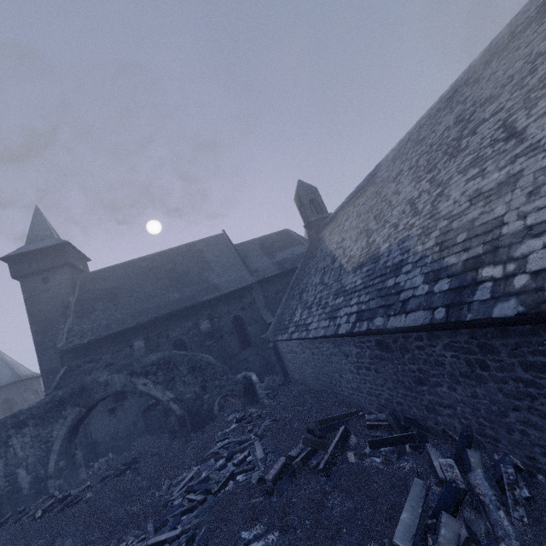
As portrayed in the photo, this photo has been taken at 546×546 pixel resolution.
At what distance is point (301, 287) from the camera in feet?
54.3

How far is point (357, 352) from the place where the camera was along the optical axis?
26.7ft

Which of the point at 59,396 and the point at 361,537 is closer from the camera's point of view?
the point at 361,537

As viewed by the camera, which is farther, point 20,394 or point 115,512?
point 20,394

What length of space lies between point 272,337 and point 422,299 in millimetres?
13222

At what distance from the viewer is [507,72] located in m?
6.74

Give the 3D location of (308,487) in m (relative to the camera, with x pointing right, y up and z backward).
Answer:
(0.81, -4.89, -6.23)

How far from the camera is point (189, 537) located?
6.17m

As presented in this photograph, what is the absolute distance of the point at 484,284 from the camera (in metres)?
4.23

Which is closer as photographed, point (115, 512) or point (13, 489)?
point (115, 512)

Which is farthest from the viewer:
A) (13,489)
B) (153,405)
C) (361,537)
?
(153,405)

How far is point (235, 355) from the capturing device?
19.4 m

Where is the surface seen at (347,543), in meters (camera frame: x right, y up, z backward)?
(1.23, -4.45, -4.48)

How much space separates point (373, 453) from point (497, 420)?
318 cm

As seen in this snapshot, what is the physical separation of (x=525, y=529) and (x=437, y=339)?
8.54 ft

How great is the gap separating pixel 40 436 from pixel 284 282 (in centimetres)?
1646

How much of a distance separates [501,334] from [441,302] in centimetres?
104

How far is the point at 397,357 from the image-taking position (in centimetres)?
639

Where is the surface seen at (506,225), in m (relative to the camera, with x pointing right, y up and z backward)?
(3.73, 0.76, -4.36)

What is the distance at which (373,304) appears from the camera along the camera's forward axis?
724cm

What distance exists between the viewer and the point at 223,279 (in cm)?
2122

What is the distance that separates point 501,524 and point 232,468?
7326 mm

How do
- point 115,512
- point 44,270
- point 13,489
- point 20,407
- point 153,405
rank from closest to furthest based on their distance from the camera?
point 115,512, point 13,489, point 153,405, point 44,270, point 20,407
